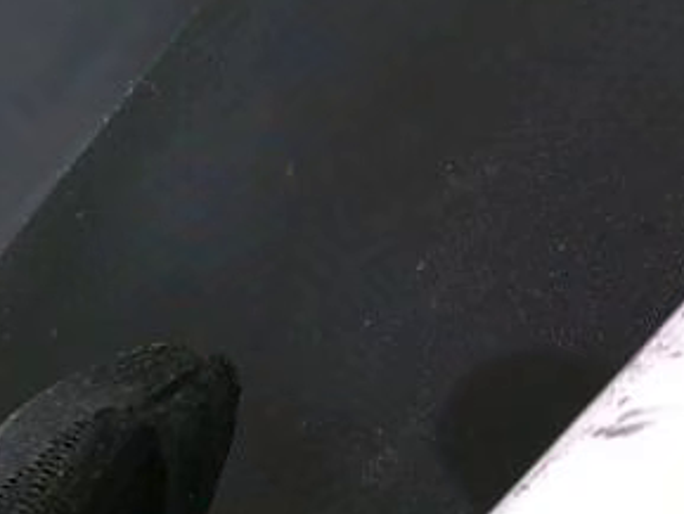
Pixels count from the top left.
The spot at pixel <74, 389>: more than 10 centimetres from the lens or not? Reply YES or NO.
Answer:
NO
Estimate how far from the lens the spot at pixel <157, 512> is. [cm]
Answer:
8.0
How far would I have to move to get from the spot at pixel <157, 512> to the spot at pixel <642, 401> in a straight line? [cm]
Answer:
4.0
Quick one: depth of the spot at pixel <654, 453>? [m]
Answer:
0.061
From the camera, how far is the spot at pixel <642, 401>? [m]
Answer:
0.064
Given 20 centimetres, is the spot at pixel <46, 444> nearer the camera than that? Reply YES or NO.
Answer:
YES
